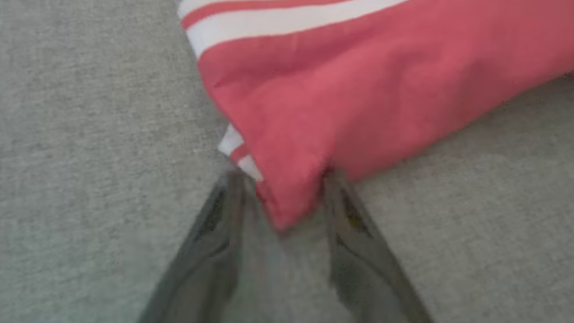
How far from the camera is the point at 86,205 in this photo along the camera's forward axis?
0.10 m

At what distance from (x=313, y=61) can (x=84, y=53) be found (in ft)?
0.23

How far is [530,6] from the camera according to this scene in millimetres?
126

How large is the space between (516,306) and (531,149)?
0.168 feet

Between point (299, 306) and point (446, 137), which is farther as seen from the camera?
point (446, 137)

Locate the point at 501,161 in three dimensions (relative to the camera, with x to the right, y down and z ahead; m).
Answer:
(0.065, 0.000, 0.122)

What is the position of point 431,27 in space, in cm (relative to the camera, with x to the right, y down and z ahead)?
(4.3, -4.0, 11.9)

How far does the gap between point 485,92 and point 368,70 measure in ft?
0.12

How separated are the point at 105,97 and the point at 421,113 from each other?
90 mm

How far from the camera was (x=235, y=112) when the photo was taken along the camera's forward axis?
104 millimetres

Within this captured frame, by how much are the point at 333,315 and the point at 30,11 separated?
0.13 meters

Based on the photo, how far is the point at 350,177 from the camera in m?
0.11

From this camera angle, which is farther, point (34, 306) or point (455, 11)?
point (455, 11)

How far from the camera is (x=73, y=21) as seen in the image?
129 millimetres

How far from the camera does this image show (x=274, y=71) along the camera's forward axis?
110 millimetres

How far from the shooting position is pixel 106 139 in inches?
4.21

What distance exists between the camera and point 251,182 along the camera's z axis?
0.10 m

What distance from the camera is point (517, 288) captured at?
10.3 cm

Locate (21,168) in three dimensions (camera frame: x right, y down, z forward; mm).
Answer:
(-67, 2, 99)

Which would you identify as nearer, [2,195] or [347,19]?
[2,195]
